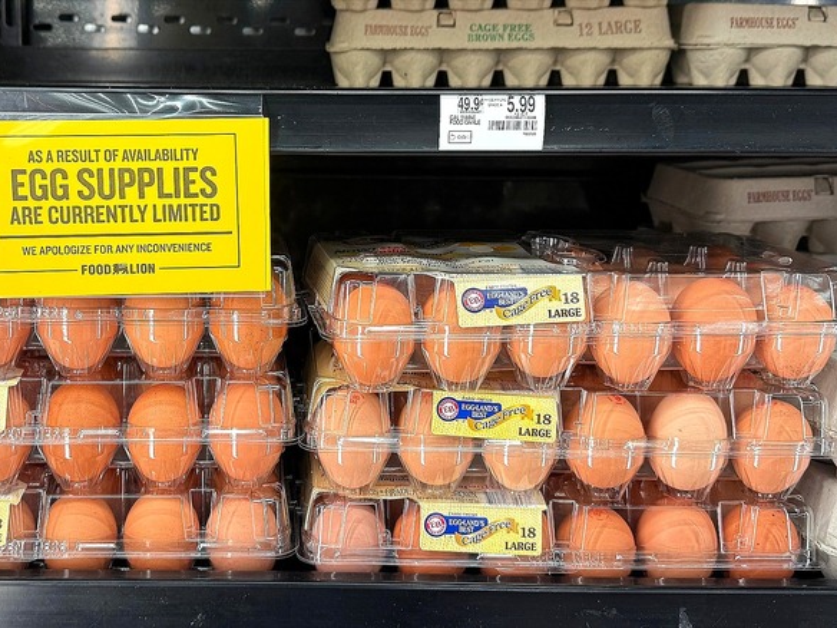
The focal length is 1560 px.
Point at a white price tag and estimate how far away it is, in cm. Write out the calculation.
Pixel: (492, 122)
Edges: (440, 122), (543, 121)
Size in the image = sqrt((543 - 440)^2 + (122 - 121)^2) = 103 px
Real size: about 6.0 cm
Depth = focal length * real size / size in the image = 1560 * 6.0 / 103 = 90.9 cm
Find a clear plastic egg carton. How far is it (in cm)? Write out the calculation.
Pixel: (552, 536)
Edges: (303, 528), (810, 545)
Size in the image = sqrt((810 - 303)^2 + (545 - 528)^2) = 507 px
Real size: about 31.8 cm
Depth = focal length * real size / size in the image = 1560 * 31.8 / 507 = 97.8 cm
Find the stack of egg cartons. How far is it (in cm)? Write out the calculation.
Pixel: (697, 406)
Edges: (677, 575), (720, 237)
Size in the image = sqrt((720 - 677)^2 + (575 - 237)^2) = 341 px
Real size: about 21.4 cm
Depth = focal length * real size / size in the image = 1560 * 21.4 / 341 = 97.9 cm
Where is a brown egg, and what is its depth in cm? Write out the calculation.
Pixel: (75, 420)
Edges: (75, 485), (86, 384)
Size in the image = sqrt((86 - 75)^2 + (485 - 384)^2) = 102 px
Real size: about 6.3 cm
Depth = focal length * real size / size in the image = 1560 * 6.3 / 102 = 96.4 cm
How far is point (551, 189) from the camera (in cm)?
128.0
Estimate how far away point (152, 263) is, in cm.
92.8
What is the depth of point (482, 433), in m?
0.97
